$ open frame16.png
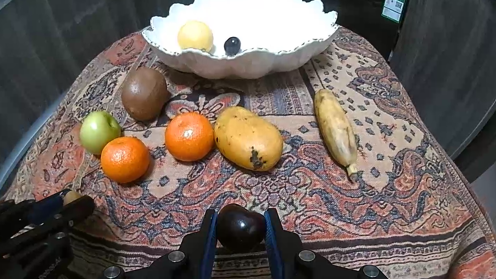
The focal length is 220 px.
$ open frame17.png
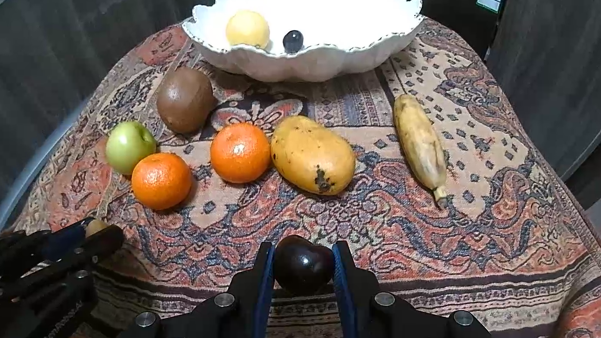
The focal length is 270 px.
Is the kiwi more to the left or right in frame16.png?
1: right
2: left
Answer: 2
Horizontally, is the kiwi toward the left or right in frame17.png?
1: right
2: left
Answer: 2
